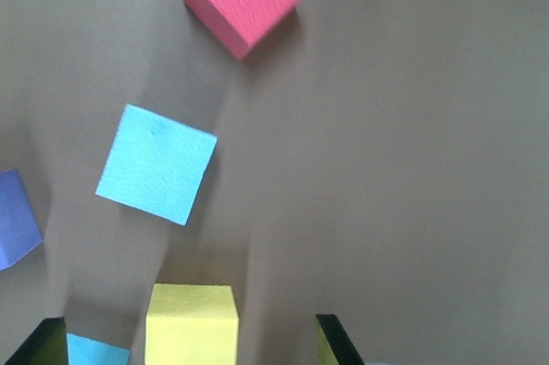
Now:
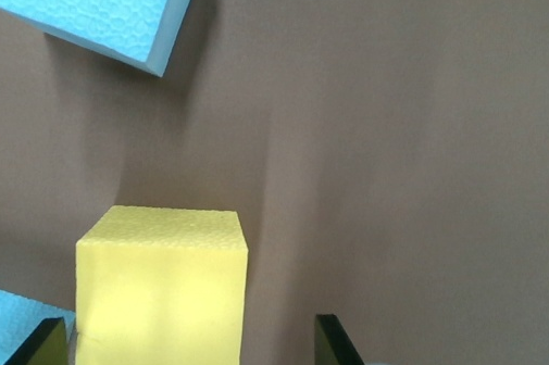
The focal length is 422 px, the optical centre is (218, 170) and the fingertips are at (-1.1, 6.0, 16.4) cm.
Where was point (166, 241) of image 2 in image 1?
[193, 314]
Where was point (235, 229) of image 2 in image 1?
[230, 302]
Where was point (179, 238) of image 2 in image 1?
[200, 311]
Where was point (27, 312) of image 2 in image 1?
[102, 351]
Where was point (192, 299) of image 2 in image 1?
[207, 346]
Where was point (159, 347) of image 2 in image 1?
out of view
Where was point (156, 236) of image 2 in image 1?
[186, 310]
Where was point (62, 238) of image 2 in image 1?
[122, 303]
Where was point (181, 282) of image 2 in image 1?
[201, 337]
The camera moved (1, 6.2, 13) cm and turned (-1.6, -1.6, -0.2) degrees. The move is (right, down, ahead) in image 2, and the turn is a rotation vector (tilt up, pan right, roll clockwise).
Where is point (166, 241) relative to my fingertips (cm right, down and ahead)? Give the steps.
Same point in image 1: (193, 314)
Lens distortion: small
Corrected for the turn = (193, 314) rotated by (1.6, 1.6, 0.2) degrees = (205, 301)
Parallax in y = 301 − 241 = 60 px
Pixels from centre = 301 − 170 = 131 px
Depth = (focal length × move down − pixels from centre × move ahead) ÷ parallax = (422 × 6.2 − 131 × 13) ÷ 60 = (2616.4 − 1703) ÷ 60 = 913.4 ÷ 60 = 15.2 cm
Right of the camera = (x − centre x) × depth ÷ focal length = (166 − 218) × 15.2 ÷ 422 = -1.9 cm
Down from the camera = (y − centre y) × depth ÷ focal length = (241 − 170) × 15.2 ÷ 422 = 2.6 cm
From the fingertips = (right, down, depth) − fingertips = (-1.9, 2.6, 15.2) − (-1.1, 6.0, 16.4) = (-0.8, -3.4, -1.2) cm
Would closing now pinch that exact spot? no
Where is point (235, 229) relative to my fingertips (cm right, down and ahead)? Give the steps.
Same point in image 1: (230, 302)
Lens distortion: small
Corrected for the turn = (230, 302) rotated by (1.6, 1.6, 0.2) degrees = (241, 289)
Parallax in y = 289 − 229 = 60 px
Pixels from centre = 289 − 170 = 119 px
Depth = (focal length × move down − pixels from centre × move ahead) ÷ parallax = (422 × 6.2 − 119 × 13) ÷ 60 = (2616.4 − 1547) ÷ 60 = 1069.4 ÷ 60 = 17.8 cm
Right of the camera = (x − centre x) × depth ÷ focal length = (235 − 218) × 17.8 ÷ 422 = 0.7 cm
Down from the camera = (y − centre y) × depth ÷ focal length = (229 − 170) × 17.8 ÷ 422 = 2.5 cm
From the fingertips = (right, down, depth) − fingertips = (0.7, 2.5, 17.8) − (-1.1, 6.0, 16.4) = (1.8, -3.5, 1.4) cm
Would closing now pinch that exact spot? no
